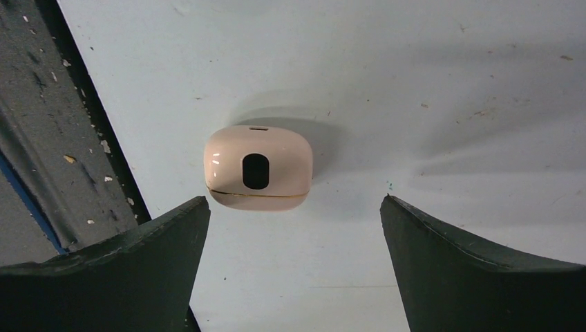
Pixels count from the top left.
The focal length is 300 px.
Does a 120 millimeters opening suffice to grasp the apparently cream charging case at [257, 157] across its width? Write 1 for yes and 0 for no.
1
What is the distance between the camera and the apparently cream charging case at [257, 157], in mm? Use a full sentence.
The apparently cream charging case at [257, 157] appears at a camera distance of 136 millimeters.
